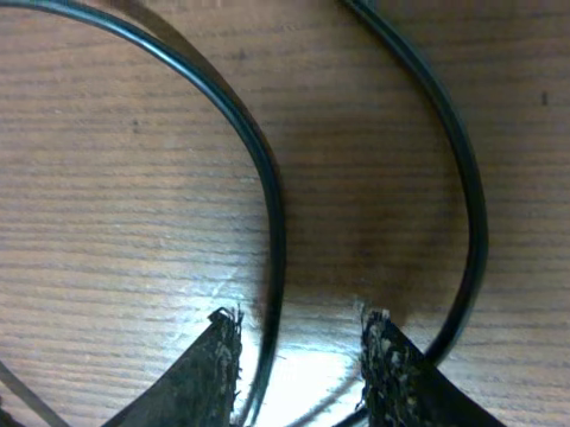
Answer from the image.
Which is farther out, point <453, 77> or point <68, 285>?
point <68, 285>

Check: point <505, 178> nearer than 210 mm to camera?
yes

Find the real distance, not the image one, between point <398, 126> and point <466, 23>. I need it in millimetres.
approximately 32 mm

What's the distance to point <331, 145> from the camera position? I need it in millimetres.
approximately 111 mm

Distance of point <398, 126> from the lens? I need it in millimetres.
approximately 107 mm

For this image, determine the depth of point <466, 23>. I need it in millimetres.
approximately 102 mm

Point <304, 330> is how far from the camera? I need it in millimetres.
approximately 117 mm

